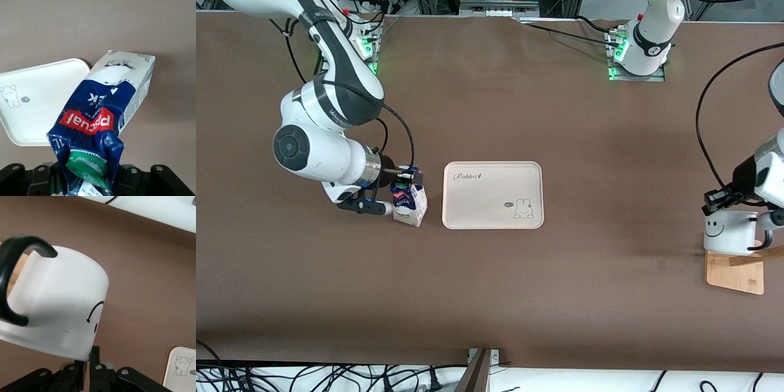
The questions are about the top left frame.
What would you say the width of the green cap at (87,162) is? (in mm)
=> 25 mm
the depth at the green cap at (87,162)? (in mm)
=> 96 mm
